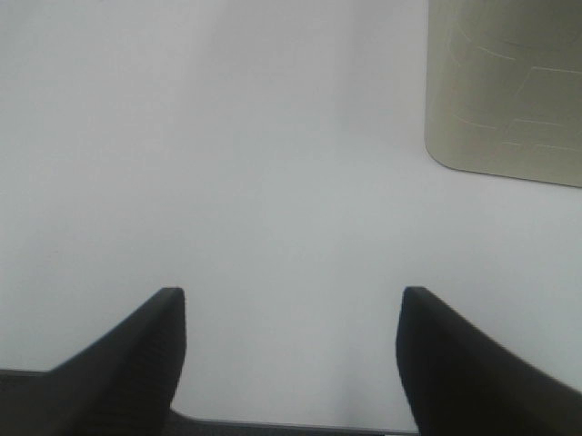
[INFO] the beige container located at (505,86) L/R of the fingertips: right
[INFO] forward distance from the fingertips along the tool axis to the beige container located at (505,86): 228 millimetres
